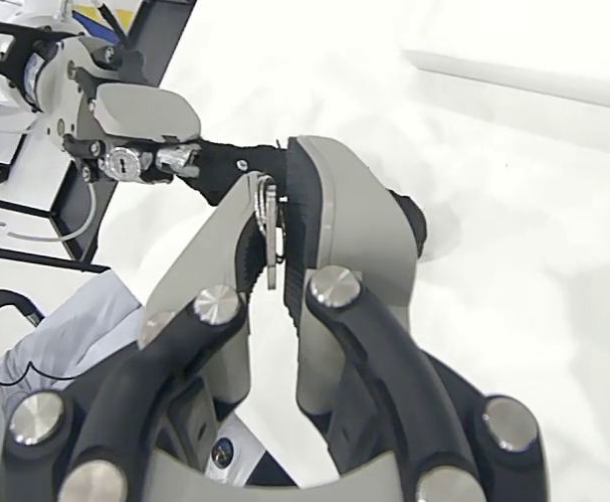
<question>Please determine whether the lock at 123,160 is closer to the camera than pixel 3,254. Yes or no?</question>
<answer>Yes</answer>
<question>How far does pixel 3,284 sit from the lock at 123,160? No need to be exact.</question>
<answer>2898 mm</answer>
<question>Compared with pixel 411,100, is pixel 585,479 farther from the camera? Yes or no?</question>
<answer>No</answer>
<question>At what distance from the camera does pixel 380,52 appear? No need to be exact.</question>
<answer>486 mm</answer>
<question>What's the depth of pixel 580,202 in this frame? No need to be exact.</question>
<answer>349 mm</answer>
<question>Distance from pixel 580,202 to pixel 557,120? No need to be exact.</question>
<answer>68 mm</answer>
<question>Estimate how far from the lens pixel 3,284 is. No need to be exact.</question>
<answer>2657 mm</answer>
